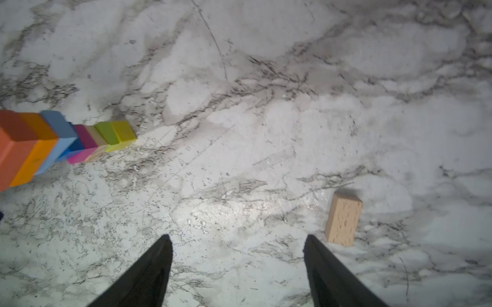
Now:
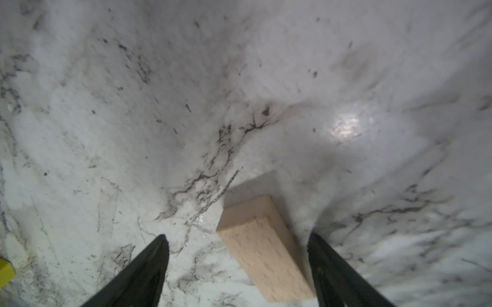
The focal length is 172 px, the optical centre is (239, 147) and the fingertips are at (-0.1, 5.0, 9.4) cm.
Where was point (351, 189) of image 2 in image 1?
[384, 211]
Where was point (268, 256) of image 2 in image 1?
[349, 218]
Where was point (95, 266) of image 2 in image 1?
[220, 181]
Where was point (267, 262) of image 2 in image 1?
[347, 221]
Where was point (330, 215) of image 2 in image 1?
[371, 217]
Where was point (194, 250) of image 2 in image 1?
[299, 203]
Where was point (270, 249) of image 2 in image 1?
[353, 216]
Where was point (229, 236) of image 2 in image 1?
[343, 202]
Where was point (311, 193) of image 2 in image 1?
[371, 206]
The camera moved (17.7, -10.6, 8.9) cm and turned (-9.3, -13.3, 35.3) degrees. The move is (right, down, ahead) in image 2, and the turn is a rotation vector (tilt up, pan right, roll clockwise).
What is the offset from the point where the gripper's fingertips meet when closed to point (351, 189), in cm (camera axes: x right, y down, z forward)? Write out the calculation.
In image 1: (384, 211)
Lens distortion: small
Without the rotation = (384, 211) rotated by (9.3, 13.3, -35.3) degrees = (474, 61)
Disparity in y = 61 - 189 = -128 px
Pixels from centre = 61 - 147 = -86 px
Depth = (focal length * move down - pixels from centre * move ahead) / disparity = (172 * (-10.6) - (-86) * 8.9) / (-128) = (-1823.2 - (-765.4)) / (-128) = -1057.8 / (-128) = 8.3 cm
Right of the camera = (x - centre x) * depth / focal length = (351 - 239) * 8.3 / 172 = 5.4 cm
Down from the camera = (y - centre y) * depth / focal length = (189 - 147) * 8.3 / 172 = 2.0 cm
From the fingertips = (right, down, depth) - fingertips = (5.4, 2.0, 8.3) - (-0.1, 5.0, 9.4) = (5.5, -3.0, -1.1) cm
Between the fingers? no
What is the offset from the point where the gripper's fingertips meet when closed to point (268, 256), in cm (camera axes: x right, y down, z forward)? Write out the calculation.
In image 1: (349, 218)
Lens distortion: small
Without the rotation = (349, 218) rotated by (9.3, 13.3, -35.3) degrees = (429, 97)
Disparity in x = 429 - 268 = 161 px
Pixels from centre = 429 - 239 = 190 px
Depth = (focal length * move right - pixels from centre * move ahead) / disparity = (172 * 17.7 - 190 * 8.9) / 161 = (3044.4 - 1691) / 161 = 1353.4 / 161 = 8.4 cm
Right of the camera ≈ 1.4 cm
Down from the camera ≈ 5.0 cm
From the fingertips = (right, down, depth) - fingertips = (1.4, 5.0, 8.4) - (-0.1, 5.0, 9.4) = (1.5, 0.0, -1.0) cm
Between the fingers? yes
